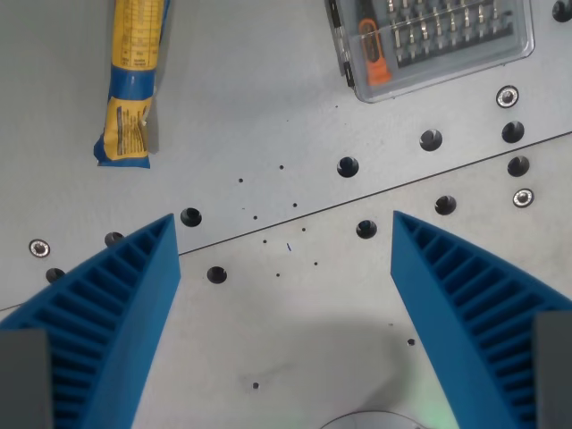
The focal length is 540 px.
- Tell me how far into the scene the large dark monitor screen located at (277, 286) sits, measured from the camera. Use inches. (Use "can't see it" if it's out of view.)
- can't see it
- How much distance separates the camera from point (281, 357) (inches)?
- Approximately 21.2 inches
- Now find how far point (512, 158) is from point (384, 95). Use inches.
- Approximately 5.2 inches
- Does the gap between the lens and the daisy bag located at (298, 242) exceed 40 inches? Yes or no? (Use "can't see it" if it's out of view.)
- can't see it
